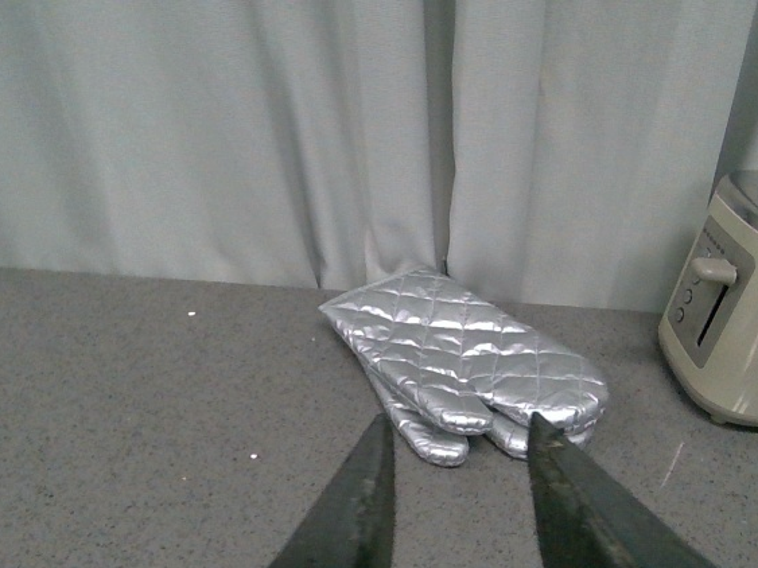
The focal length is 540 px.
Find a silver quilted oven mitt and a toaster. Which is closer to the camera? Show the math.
Silver quilted oven mitt: at (450, 357), depth ≈ 49.8 cm
Toaster: at (746, 322), depth ≈ 42.5 cm
Comparison: 42.5 < 49.8
Answer: toaster
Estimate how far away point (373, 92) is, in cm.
49.3
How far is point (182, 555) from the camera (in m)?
0.358
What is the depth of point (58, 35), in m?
0.497
